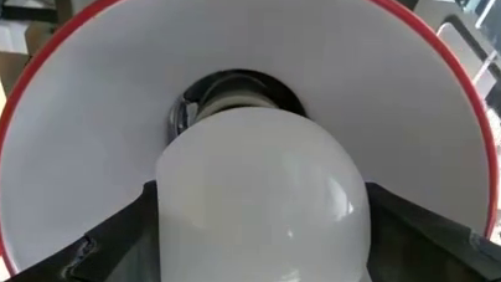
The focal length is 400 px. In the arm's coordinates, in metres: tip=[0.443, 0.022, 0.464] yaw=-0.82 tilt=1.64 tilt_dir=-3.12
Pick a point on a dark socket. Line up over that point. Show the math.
Dark socket: at (234, 95)
Going straight down, the gripper lands at: (29, 190)
Offset right in the picture ≈ 0.007 m
Offset up in the picture ≈ -0.029 m, after correcting for the viewing angle (in raw pixels, the point is above the landing spot)
Picture right, in the arm's axes = (cos(yaw), sin(yaw)) = (cos(-0.82), sin(-0.82)) = (0.682, -0.731)
Picture up, in the arm's axes = (-sin(yaw), cos(yaw)) = (0.731, 0.682)
Move = offset right · picture right + offset up · picture up = 0.007 · (0.682, -0.731) + (-0.029) · (0.731, 0.682) = (-0.016, -0.025) m
New position = tip + move = (0.443, 0.022) + (-0.016, -0.025) = (0.427, -0.003) m
Distance to move = √((-0.016)² + (-0.025)²) = 0.030 m
Lined up before the move (within 0.02 m)? 0.030 ≥ 0.02, so no
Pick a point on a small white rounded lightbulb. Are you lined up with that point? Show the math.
Small white rounded lightbulb: at (262, 222)
Going straight down, the gripper lands at: (29, 190)
Offset right in the picture ≈ 0.022 m
Offset up in the picture ≈ 0.012 m, after correcting for the viewing angle (in raw pixels, the point is below the landing spot)
Picture right, in the arm's axes = (cos(yaw), sin(yaw)) = (cos(-0.82), sin(-0.82)) = (0.682, -0.731)
Picture up, in the arm's axes = (-sin(yaw), cos(yaw)) = (0.731, 0.682)
Move = offset right · picture right + offset up · picture up = 0.022 · (0.682, -0.731) + 0.012 · (0.731, 0.682) = (0.024, -0.008) m
New position = tip + move = (0.443, 0.022) + (0.024, -0.008) = (0.467, 0.014) m
Distance to move = √(0.024² + (-0.008)²) = 0.025 m
Lined up (within 0.02 m)? 0.025 ≥ 0.02, so no
